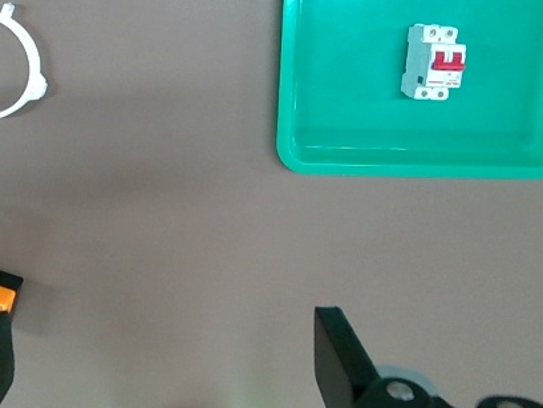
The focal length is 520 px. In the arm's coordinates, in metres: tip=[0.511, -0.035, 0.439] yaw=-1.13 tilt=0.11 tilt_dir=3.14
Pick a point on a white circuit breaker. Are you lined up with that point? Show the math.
White circuit breaker: at (434, 52)
Going straight down, the gripper lands at: (201, 102)
Error right in the image ≈ 0.236 m
Error up in the image ≈ 0.060 m
Image right, in the arm's axes = (cos(yaw), sin(yaw)) = (cos(-1.13), sin(-1.13)) = (0.427, -0.904)
Image up, in the arm's axes = (-sin(yaw), cos(yaw)) = (0.904, 0.427)
Move = error right × image right + error up × image up = 0.236 × (0.427, -0.904) + 0.060 × (0.904, 0.427) = (0.155, -0.188) m
Goal = tip + move = (0.511, -0.035) + (0.155, -0.188) = (0.666, -0.223) m
Distance to move = √(0.155² + (-0.188)²) = 0.244 m
Lined up (within 0.02 m)? 0.244 ≥ 0.02, so no
